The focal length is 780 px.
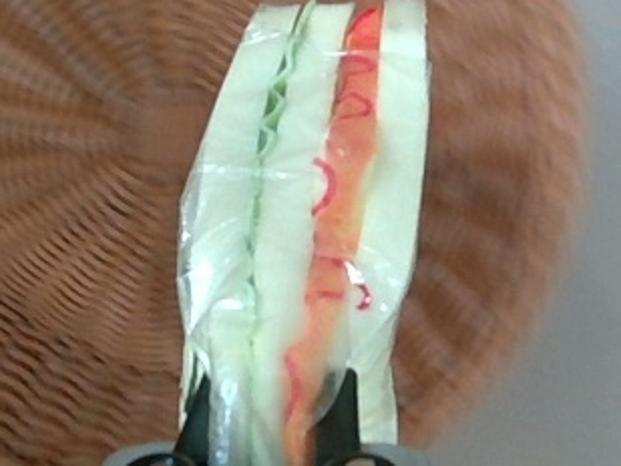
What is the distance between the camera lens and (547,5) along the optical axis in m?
0.239

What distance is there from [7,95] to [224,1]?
0.310ft

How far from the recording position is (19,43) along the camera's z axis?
0.299 meters

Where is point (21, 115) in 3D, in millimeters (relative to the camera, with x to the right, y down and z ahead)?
(-114, -47, 308)

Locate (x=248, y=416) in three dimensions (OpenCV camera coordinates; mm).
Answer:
(-10, 31, 137)

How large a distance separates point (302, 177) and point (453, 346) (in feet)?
0.493

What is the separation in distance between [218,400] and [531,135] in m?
0.163

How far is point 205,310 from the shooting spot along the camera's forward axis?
0.144 metres

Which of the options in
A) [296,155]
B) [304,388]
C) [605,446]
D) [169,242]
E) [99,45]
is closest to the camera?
[304,388]

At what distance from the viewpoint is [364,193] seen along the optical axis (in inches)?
6.23

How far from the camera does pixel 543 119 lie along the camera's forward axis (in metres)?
0.254

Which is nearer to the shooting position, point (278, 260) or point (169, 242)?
point (278, 260)

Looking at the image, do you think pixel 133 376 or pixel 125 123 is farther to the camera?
pixel 133 376

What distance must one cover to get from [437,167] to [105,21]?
13.9cm

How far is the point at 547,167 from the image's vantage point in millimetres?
257

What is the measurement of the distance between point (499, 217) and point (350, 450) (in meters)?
0.168

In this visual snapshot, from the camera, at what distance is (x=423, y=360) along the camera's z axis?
297mm

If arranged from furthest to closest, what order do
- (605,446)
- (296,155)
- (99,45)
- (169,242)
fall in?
(605,446), (169,242), (99,45), (296,155)

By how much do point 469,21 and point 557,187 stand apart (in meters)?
0.067

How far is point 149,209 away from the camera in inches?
12.57

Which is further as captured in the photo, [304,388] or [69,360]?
[69,360]

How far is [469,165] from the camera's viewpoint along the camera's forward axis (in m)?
0.291

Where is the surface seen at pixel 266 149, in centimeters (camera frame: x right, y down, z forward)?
(-0.9, -1.8, 16.3)
